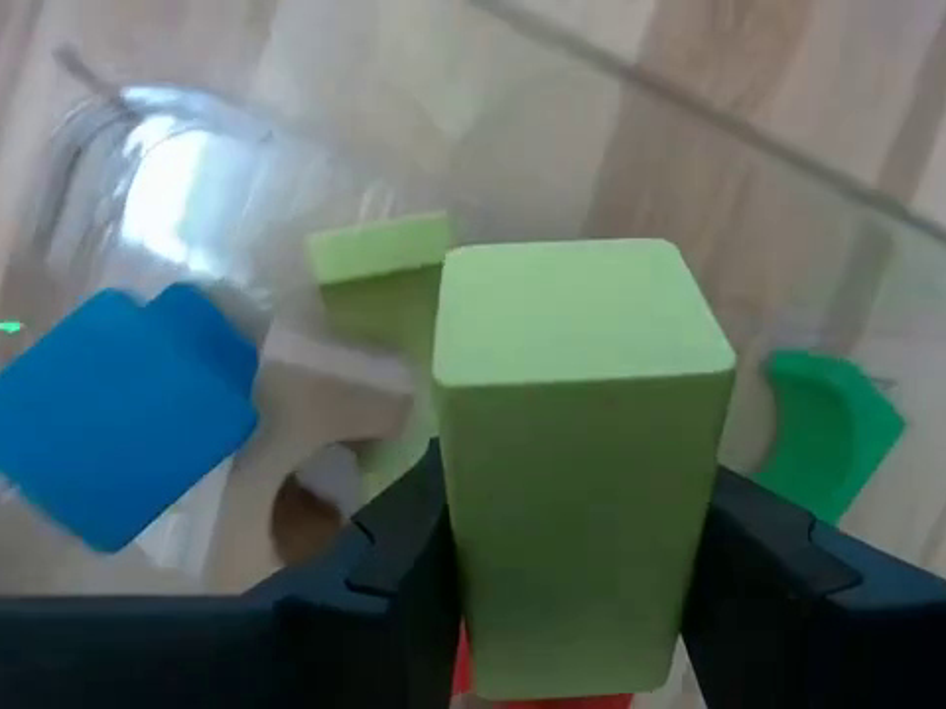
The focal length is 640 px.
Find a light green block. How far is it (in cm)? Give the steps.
Location: (582, 422)
Edges: (447, 475), (716, 462)
Size in the image = √((716 − 447)² + (475 − 462)²) = 269 px
Physical size ≈ 3.0 cm
Distance = focal length × physical size / size in the image = 640 × 3.0 / 269 = 7.1 cm
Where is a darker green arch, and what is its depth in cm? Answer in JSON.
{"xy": [826, 422], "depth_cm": 17.6}
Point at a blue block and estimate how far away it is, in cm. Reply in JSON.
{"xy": [101, 416], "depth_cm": 9.8}
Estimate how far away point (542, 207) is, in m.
0.17
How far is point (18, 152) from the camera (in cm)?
13.7
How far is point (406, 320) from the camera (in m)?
0.14
